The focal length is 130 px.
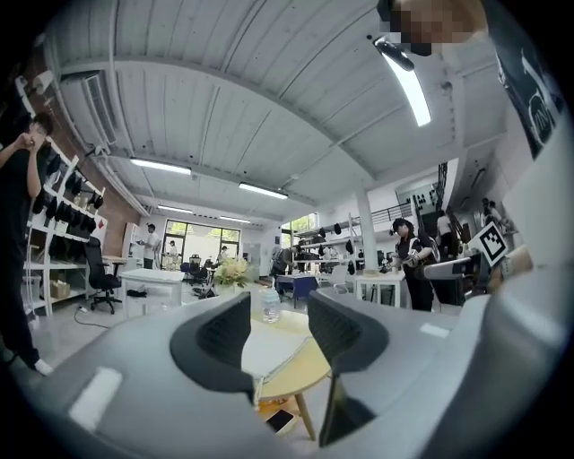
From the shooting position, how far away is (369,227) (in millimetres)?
2709

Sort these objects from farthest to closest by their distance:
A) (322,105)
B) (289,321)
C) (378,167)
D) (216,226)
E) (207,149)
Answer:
1. (216,226)
2. (378,167)
3. (207,149)
4. (322,105)
5. (289,321)

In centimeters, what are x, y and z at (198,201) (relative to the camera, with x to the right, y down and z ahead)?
(-277.8, -83.6, 400.1)

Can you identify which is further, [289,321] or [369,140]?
[369,140]

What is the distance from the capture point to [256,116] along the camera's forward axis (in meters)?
1.595

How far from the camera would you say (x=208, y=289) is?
2955 mm

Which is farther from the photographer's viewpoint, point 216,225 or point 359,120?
point 216,225

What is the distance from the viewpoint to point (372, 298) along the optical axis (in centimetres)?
230.3

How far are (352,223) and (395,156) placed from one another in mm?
1721

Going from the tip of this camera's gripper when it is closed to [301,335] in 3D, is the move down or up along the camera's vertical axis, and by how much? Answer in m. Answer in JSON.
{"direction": "down", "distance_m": 0.350}

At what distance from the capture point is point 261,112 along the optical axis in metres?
1.527

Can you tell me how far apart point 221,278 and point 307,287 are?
2549 millimetres

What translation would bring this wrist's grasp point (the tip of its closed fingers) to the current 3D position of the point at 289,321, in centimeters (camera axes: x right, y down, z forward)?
(2.2, 40.3, 45.9)

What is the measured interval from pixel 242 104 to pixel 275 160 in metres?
1.251

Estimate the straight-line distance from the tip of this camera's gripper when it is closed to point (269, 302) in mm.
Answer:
569

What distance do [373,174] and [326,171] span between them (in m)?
1.134

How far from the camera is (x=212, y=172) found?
2.619 meters

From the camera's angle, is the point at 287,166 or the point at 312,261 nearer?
the point at 287,166

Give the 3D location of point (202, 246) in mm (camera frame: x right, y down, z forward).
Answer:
(-2933, 746, 4464)

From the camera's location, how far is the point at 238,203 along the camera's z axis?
14.711ft

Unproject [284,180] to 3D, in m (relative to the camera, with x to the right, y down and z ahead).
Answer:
(0.044, -1.129, 3.210)

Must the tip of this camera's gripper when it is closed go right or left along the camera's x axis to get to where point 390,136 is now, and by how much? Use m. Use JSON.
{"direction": "right", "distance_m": 1.817}

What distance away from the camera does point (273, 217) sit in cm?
522.0

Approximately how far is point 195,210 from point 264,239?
2.822m

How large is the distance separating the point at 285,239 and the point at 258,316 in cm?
510.4

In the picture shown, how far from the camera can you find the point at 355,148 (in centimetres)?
207.7

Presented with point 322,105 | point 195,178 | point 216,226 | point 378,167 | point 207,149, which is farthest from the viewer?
point 216,226
